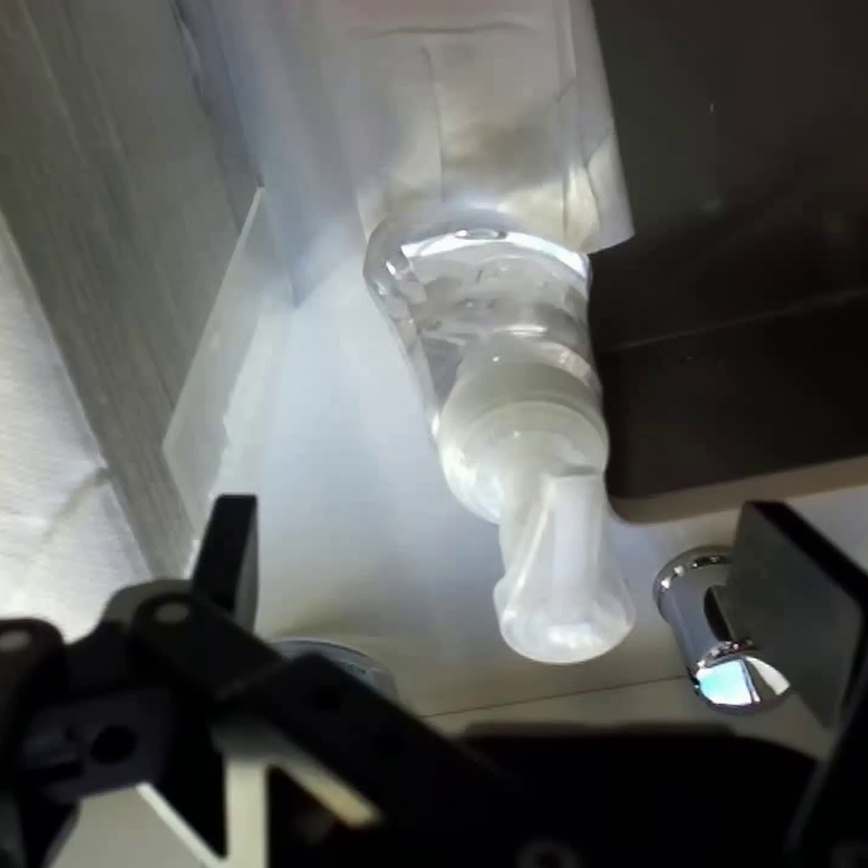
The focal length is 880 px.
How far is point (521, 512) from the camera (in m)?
0.208
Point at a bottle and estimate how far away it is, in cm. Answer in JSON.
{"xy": [479, 285], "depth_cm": 28.6}
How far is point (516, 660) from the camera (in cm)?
42.7
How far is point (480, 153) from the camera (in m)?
0.302
